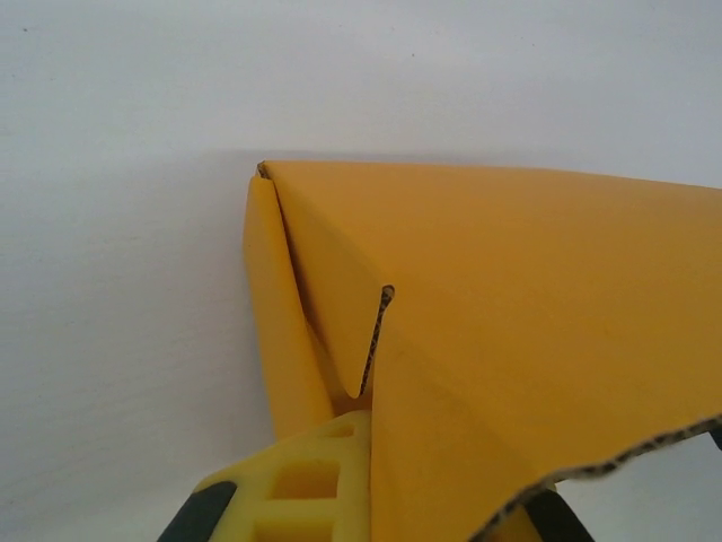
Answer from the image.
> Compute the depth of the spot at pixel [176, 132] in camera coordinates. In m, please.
Roughly 0.183 metres.
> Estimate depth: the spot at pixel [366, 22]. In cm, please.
24.4 centimetres.
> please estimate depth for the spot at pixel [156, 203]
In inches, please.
The depth is 6.7 inches.
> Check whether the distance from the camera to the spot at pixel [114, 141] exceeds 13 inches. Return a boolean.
false
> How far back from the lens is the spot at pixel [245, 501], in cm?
It's roughly 6.1 centimetres from the lens.
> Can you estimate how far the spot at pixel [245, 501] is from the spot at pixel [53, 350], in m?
Looks like 0.118 metres.
